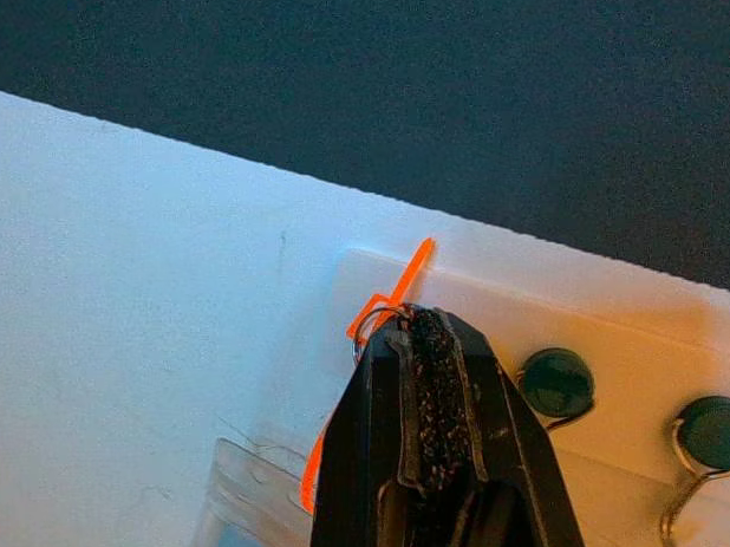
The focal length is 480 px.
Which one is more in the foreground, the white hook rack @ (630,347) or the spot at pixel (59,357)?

the white hook rack @ (630,347)

